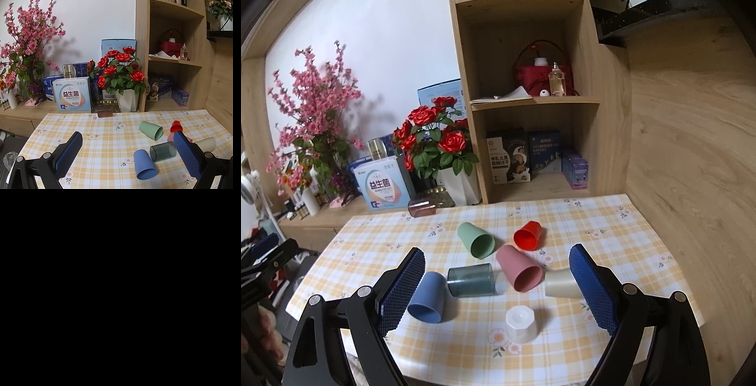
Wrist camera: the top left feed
Tell me how far into the scene the rose pot seen at column 127, row 100 sits, measured from the camera. In cm, please.
Answer:
69.3
Is the point at column 214, row 141 out past 25 cm from the camera?
Answer:
Yes
Compare the depth of the blue cup seen at column 145, row 164 and the box seen at column 72, row 95. Which is farther?
Answer:
box
Kindly provide the distance between the box seen at column 72, row 95 and the rose pot seen at column 127, row 100. In cm, please.
Answer:
38.2
How far does the point at column 71, row 80 sit from the blue cup seen at column 145, row 164? In cm, please.
Answer:
65.8
Taking the point at column 109, row 150 as the reference, how far behind it is the point at column 157, row 120 in depth? In cm, please.
Answer:
19.6
Straight-line distance, the point at column 208, row 32 to the point at column 214, row 141? In cm, please.
Answer:
67.9
distance the point at column 157, row 120 and the point at column 116, row 9
In cm, please.
Answer:
93.2
